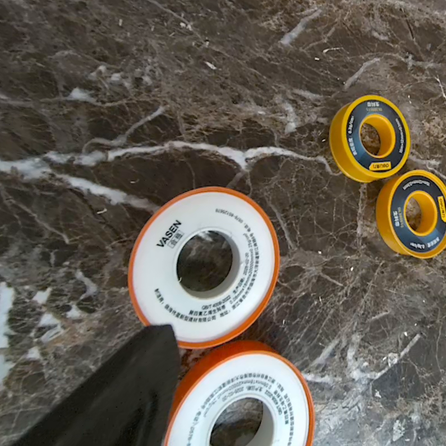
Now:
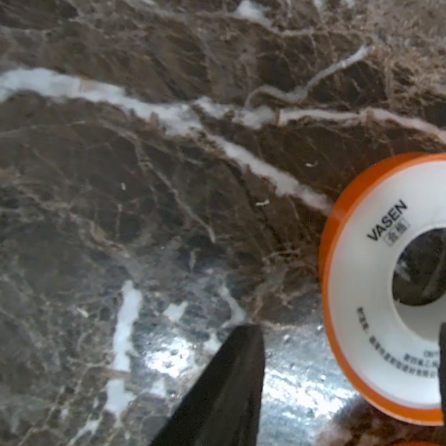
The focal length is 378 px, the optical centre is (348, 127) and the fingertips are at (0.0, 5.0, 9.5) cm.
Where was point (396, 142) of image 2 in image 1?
[191, 159]
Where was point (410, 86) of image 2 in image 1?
[196, 125]
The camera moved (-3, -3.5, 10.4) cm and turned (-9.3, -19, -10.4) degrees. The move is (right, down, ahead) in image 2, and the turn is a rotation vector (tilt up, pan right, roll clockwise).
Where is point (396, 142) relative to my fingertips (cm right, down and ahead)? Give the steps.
In image 1: (191, 159)
Lens distortion: small
Without the rotation = (191, 159) rotated by (9.3, 19, 10.4) degrees = (326, 81)
Shift in x = 326 − 396 = -70 px
Pixels from centre = 326 − 348 = -22 px
Depth = (focal length × move right − pixels from centre × move ahead) ÷ shift = (378 × (-3) − (-22) × 10.4) ÷ (-70) = (-1134 − (-228.8)) ÷ (-70) = -905.2 ÷ (-70) = 12.9 cm
Right of the camera = (x − centre x) × depth ÷ focal length = (396 − 348) × 12.9 ÷ 378 = 1.6 cm
Down from the camera = (y − centre y) × depth ÷ focal length = (142 − 127) × 12.9 ÷ 378 = 0.5 cm
Offset = (right, down, depth) − fingertips = (1.6, 0.5, 12.9) − (0.0, 5.0, 9.5) = (1.6, -4.5, 3.4) cm
Would the fingertips close on that exact spot? no
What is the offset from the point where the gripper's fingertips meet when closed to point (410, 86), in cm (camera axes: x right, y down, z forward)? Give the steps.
In image 1: (196, 125)
Lens distortion: small
Without the rotation = (196, 125) rotated by (9.3, 19, 10.4) degrees = (335, 50)
Shift in x = 335 − 410 = -75 px
Pixels from centre = 335 − 348 = -13 px
Depth = (focal length × move right − pixels from centre × move ahead) ÷ shift = (378 × (-3) − (-13) × 10.4) ÷ (-75) = (-1134 − (-135.2)) ÷ (-75) = -998.8 ÷ (-75) = 13.3 cm
Right of the camera = (x − centre x) × depth ÷ focal length = (410 − 348) × 13.3 ÷ 378 = 2.2 cm
Down from the camera = (y − centre y) × depth ÷ focal length = (86 − 127) × 13.3 ÷ 378 = -1.4 cm
Offset = (right, down, depth) − fingertips = (2.2, -1.4, 13.3) − (0.0, 5.0, 9.5) = (2.2, -6.4, 3.8) cm
Would the fingertips close on that exact spot? no
